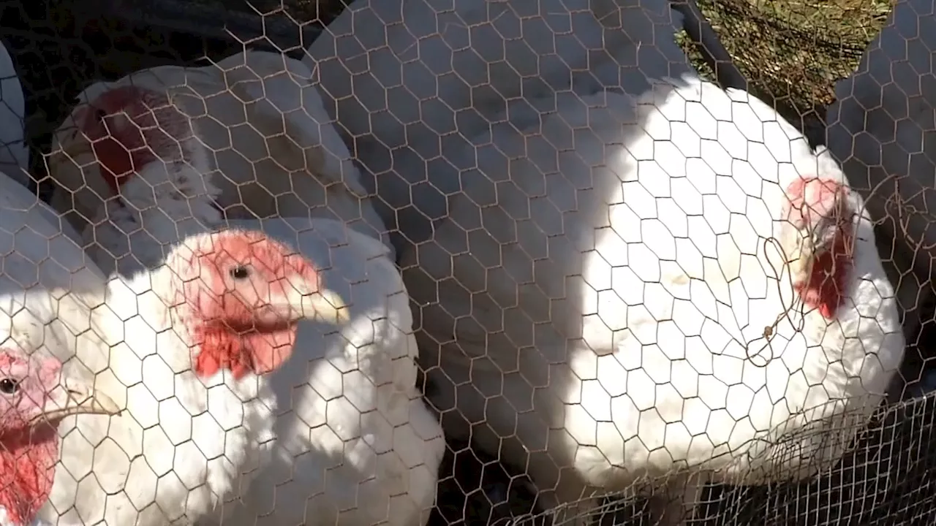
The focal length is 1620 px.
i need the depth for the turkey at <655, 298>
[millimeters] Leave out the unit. 1443
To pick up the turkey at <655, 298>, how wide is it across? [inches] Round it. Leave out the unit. 16
